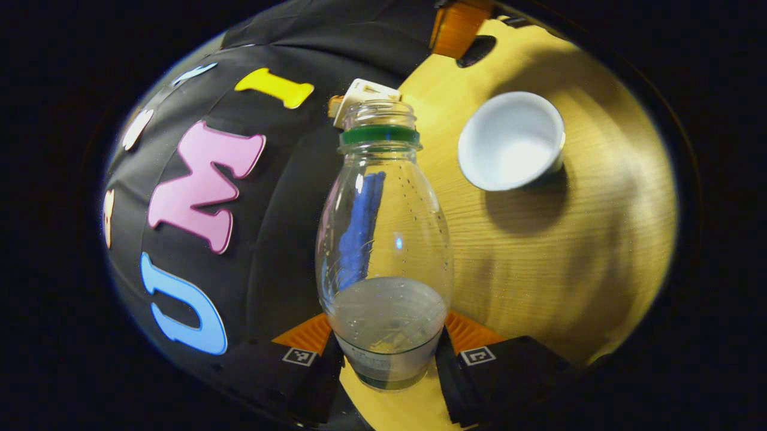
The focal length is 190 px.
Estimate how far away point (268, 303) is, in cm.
37.9
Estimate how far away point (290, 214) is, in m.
0.46
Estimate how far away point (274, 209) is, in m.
0.43
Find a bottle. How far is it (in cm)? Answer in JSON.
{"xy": [384, 253], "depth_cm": 6.9}
